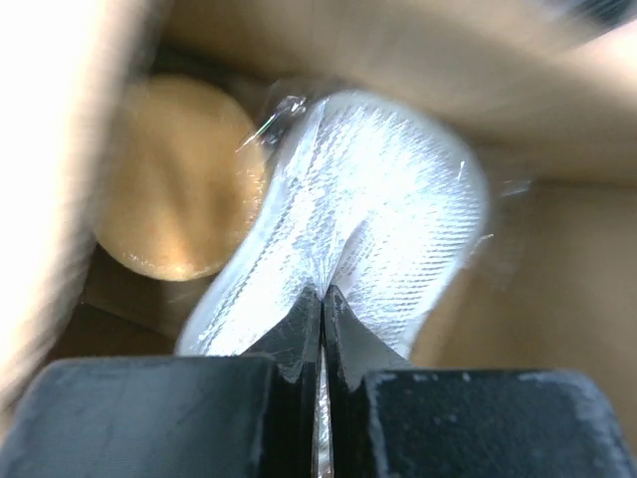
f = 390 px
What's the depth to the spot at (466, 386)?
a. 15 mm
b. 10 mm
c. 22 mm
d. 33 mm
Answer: d.
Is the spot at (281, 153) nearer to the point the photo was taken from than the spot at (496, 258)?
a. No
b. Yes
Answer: b.
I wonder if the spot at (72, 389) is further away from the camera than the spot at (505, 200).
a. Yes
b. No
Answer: b.
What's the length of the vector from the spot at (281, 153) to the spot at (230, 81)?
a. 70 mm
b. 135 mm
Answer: a.
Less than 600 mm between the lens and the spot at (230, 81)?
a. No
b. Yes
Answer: b.
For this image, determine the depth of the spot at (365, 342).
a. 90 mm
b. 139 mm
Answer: a.
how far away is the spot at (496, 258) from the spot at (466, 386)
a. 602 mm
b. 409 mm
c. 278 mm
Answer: c.
